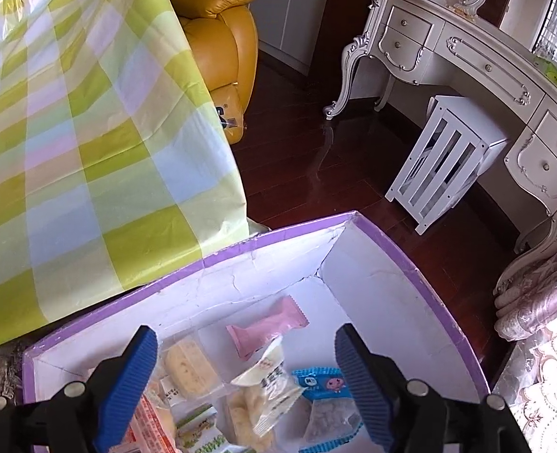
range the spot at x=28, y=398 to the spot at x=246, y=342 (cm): 20
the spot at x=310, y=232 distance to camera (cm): 25
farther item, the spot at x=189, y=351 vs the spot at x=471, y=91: spot at x=471, y=91
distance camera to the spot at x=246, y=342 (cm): 26
